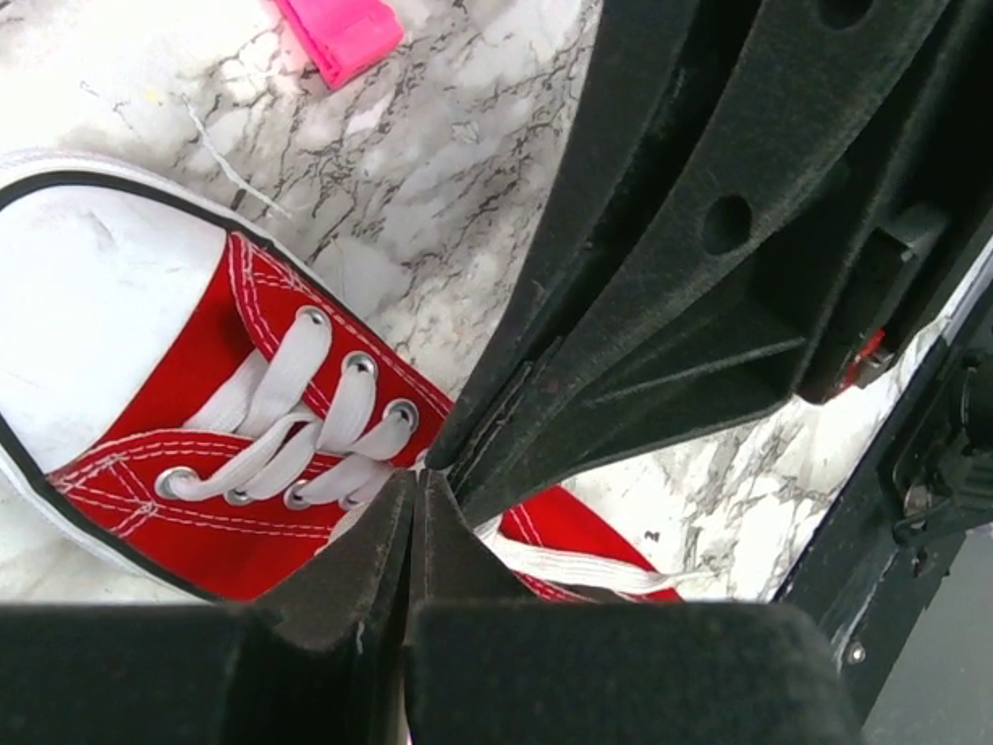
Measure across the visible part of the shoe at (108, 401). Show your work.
Physical size ≈ 8.0 cm
Endpoints: (22, 495), (263, 234)
Size in pixels = √((263 - 22)² + (495 - 234)²) = 355 px
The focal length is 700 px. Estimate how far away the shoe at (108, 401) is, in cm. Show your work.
Depth = focal length · physical size / size in pixels = 700 · 8.0 / 355 = 15.8 cm
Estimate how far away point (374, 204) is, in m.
0.226
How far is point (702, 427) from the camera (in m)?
0.154
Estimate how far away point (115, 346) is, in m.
0.147
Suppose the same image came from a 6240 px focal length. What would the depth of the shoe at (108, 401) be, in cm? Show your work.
Depth = focal length · physical size / size in pixels = 6240 · 8.0 / 355 = 140.6 cm
